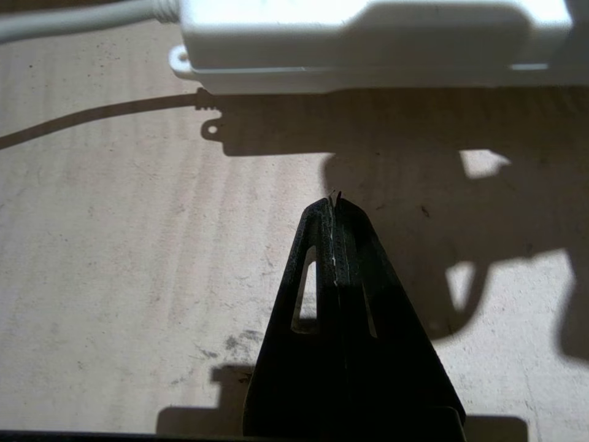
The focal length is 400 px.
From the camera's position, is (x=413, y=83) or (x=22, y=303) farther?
(x=22, y=303)

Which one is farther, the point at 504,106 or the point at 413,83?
the point at 504,106

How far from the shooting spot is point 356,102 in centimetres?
15.8

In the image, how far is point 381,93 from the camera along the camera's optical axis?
0.518 feet

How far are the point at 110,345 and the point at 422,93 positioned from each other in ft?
0.48

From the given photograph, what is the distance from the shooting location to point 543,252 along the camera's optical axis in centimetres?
13.1

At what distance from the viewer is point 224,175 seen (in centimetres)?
15.1

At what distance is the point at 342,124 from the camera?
0.509 feet

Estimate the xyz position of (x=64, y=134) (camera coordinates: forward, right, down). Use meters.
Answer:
(0.164, -0.094, -0.036)

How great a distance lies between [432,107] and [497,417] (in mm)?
109

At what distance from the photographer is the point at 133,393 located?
12.6 centimetres

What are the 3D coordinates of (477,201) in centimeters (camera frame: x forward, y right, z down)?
(13.9, 6.4, -0.7)

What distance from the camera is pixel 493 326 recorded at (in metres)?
0.12

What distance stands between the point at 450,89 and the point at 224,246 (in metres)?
0.11

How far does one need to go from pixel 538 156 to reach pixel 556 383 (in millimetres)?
77

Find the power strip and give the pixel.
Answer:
(370, 45)

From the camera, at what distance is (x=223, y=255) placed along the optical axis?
14.0 cm
